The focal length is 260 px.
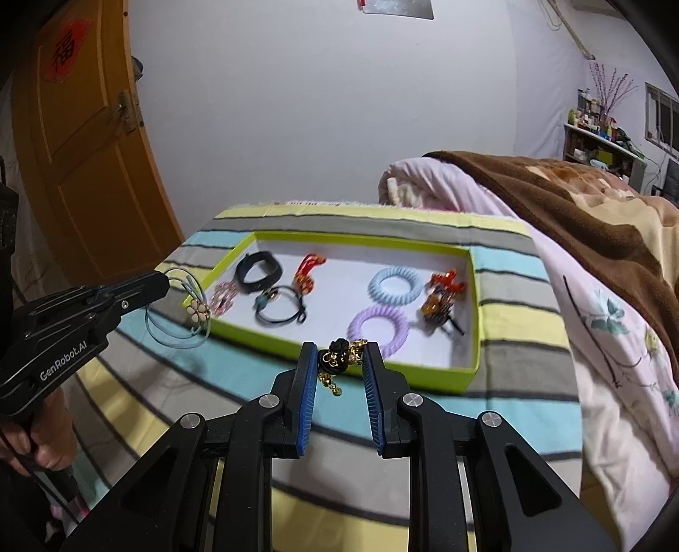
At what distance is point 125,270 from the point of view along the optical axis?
1.006 metres

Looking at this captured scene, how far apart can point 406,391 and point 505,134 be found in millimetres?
1843

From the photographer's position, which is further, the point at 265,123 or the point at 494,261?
the point at 265,123

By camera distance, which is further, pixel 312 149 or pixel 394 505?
pixel 312 149

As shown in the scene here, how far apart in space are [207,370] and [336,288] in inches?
6.20

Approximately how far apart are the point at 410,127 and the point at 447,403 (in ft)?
4.490

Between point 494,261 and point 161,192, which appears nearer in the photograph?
point 494,261

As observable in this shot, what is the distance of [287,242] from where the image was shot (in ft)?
1.086

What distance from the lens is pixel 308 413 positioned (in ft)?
0.272

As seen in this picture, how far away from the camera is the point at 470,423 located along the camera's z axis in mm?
68

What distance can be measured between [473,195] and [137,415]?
2.097 ft

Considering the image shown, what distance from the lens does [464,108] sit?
1096 mm

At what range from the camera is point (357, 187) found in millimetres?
1322

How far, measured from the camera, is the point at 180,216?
1212mm

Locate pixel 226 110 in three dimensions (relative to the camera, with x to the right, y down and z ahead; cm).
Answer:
(-51.3, -80.9, 93.2)

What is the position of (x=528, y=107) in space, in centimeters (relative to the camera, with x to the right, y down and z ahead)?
(128.3, -119.7, 108.3)

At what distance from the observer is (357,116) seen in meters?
1.082

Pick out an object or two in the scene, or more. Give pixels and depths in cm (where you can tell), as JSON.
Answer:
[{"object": "black-gold beaded charm", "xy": [340, 361], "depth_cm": 11.9}, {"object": "blue flower hair tie", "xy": [187, 314]}]
